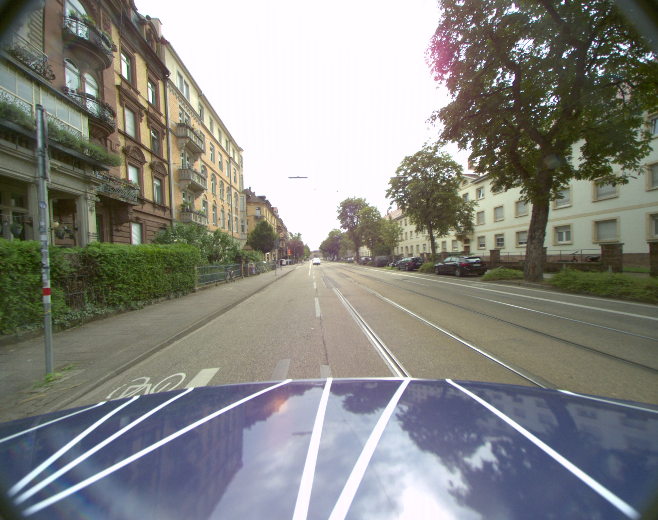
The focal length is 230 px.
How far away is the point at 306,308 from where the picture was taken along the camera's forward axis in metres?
7.70

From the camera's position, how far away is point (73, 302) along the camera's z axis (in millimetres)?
5496

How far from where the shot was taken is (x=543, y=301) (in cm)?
761

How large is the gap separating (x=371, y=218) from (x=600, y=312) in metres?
35.3

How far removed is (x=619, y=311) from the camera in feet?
20.4

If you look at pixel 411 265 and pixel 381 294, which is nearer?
pixel 381 294

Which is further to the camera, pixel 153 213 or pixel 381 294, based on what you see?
pixel 153 213

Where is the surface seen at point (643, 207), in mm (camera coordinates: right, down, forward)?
(19329, -3365, 14247)

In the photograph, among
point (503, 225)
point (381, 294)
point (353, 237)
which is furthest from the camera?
point (353, 237)

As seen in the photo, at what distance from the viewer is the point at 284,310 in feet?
25.2

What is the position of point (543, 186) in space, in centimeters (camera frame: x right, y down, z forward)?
(907, -324, 984)

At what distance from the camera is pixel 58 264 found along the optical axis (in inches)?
199

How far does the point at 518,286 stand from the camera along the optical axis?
1062 centimetres

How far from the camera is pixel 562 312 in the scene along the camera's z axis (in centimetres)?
622

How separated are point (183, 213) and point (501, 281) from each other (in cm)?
2398

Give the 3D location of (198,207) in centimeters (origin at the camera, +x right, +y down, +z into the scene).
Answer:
(-1340, -560, 2355)

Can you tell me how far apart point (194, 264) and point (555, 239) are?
26.9 metres

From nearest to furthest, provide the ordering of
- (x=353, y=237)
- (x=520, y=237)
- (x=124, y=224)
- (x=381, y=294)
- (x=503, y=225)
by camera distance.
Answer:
(x=381, y=294)
(x=124, y=224)
(x=520, y=237)
(x=503, y=225)
(x=353, y=237)

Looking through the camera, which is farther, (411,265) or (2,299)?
(411,265)

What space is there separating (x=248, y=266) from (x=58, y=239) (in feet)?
37.1

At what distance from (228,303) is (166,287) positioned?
91.9 inches

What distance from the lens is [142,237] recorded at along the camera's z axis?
52.0ft

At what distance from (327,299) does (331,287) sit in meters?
3.64
